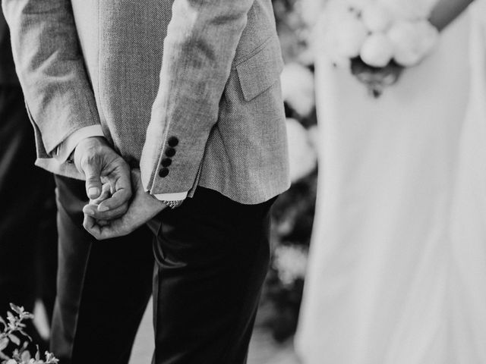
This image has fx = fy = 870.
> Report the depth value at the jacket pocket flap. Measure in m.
Roughly 1.33 m.
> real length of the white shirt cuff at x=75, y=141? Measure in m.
Roughly 0.09 m.
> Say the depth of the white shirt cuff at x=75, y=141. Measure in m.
Roughly 1.41 m.
